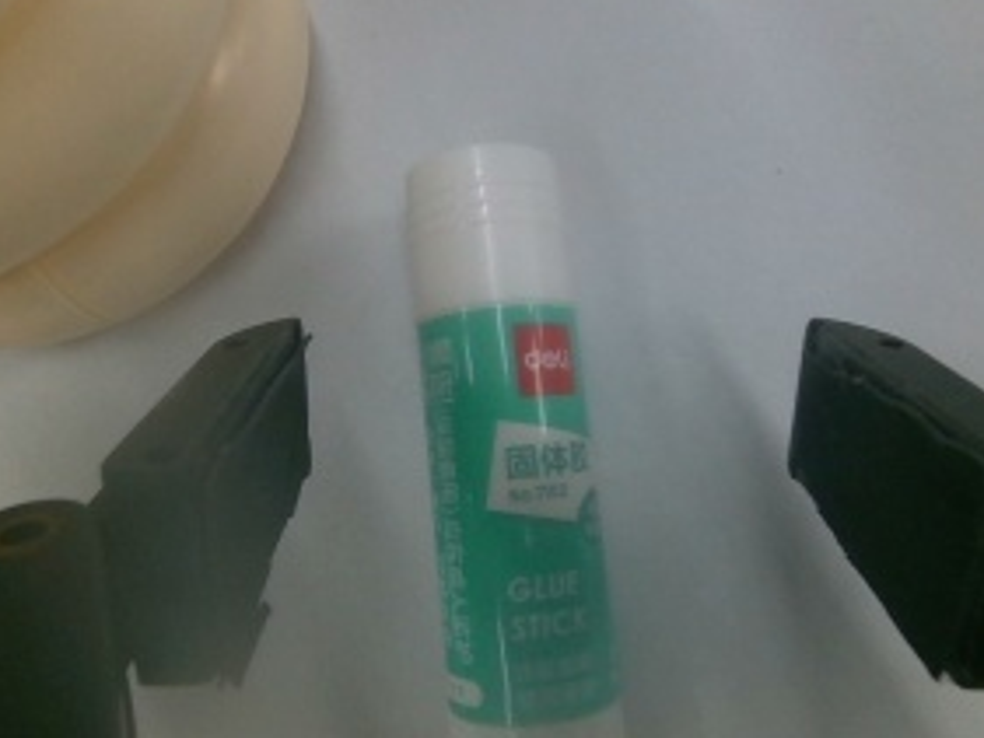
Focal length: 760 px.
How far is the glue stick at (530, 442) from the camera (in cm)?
11.1
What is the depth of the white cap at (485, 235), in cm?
11.8
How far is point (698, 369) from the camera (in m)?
0.130
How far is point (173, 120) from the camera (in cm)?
10.5
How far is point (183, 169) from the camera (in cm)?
11.5
